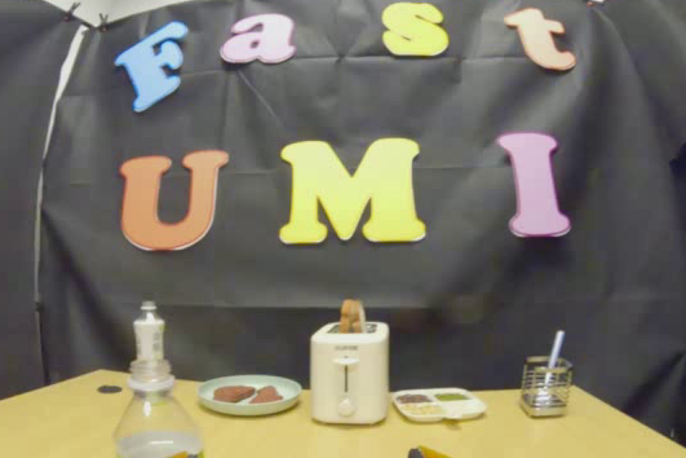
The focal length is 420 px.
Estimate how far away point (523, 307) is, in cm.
87.4
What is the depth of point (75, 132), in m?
1.040
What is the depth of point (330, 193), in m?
0.982
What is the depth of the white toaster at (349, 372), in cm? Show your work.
Physical span: about 11.9 cm
Opposite edges: (311, 372), (386, 372)
Span in the image = 386 - 311 = 75 px
Depth = focal length * physical span / span in the image = 420 * 11.9 / 75 = 66.6 cm
